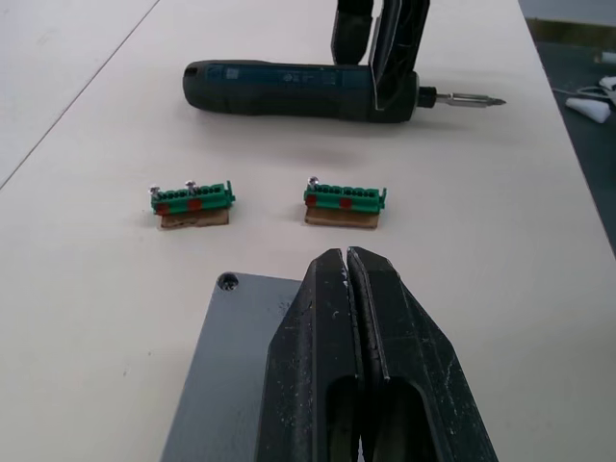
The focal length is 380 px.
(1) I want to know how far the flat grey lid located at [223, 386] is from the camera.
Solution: 12 cm
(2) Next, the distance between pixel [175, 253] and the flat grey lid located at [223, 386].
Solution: 11 cm
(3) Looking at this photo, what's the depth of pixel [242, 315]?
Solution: 13 cm
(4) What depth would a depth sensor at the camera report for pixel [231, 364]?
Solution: 12 cm
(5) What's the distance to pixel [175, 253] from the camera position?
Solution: 21 cm
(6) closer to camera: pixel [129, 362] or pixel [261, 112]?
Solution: pixel [129, 362]
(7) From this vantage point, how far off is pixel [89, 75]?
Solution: 34 cm
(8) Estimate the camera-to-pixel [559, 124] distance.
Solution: 31 cm
